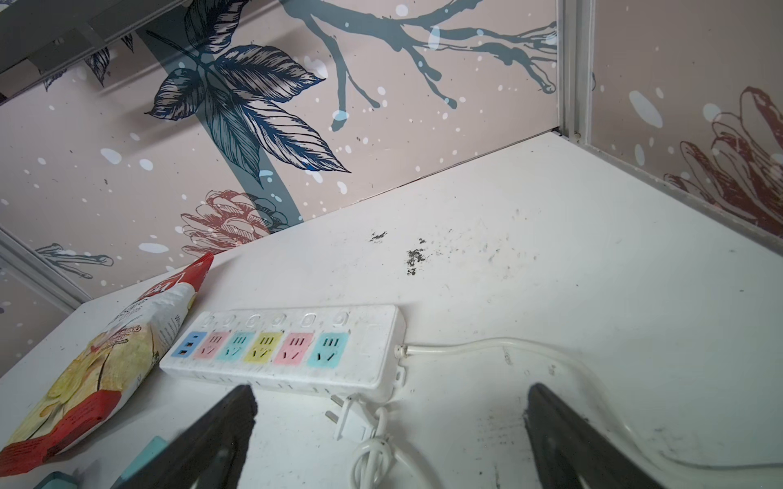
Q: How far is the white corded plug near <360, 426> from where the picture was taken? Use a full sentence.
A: Seen from the camera, the white corded plug near <360, 426> lies at a depth of 8 inches.
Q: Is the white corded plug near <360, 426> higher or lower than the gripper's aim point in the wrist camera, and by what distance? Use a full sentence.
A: In the gripper frame, the vertical correction needed to align with the white corded plug near <360, 426> is 5 inches down.
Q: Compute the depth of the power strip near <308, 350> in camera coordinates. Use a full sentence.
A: The distance between the lens and the power strip near <308, 350> is 10 inches.
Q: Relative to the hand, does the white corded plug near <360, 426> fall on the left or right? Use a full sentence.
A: In the photo, the white corded plug near <360, 426> is found to the left of the gripper.
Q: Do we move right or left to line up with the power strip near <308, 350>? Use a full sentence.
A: The power strip near <308, 350> is positioned to the gripper's left.
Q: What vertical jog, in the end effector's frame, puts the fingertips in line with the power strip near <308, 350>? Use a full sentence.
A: The up/down offset of the power strip near <308, 350> from the tool axis, in the gripper frame, is 5 inches down.
